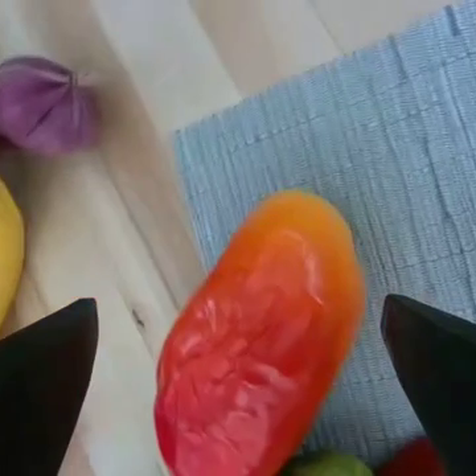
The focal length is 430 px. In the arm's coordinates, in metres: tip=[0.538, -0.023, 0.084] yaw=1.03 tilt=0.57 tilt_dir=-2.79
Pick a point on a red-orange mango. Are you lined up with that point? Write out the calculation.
Red-orange mango: pixel (261, 336)
Spot straight below the gripper: (280, 299)
Offset right in the picture ≈ -0.006 m
Offset up in the picture ≈ -0.013 m
Picture right, in the arm's axes = (cos(yaw), sin(yaw)) = (cos(1.03), sin(1.03)) = (0.515, 0.857)
Picture up, in the arm's axes = (-sin(yaw), cos(yaw)) = (-0.857, 0.515)
Move = offset right · picture right + offset up · picture up = -0.006 · (0.515, 0.857) + (-0.013) · (-0.857, 0.515) = (0.008, -0.012) m
New position = tip + move = (0.538, -0.023) + (0.008, -0.012) = (0.546, -0.035) m
Distance to move = √(0.008² + (-0.012)²) = 0.014 m
Lined up (within 0.02 m)? 0.014 < 0.02, so yes
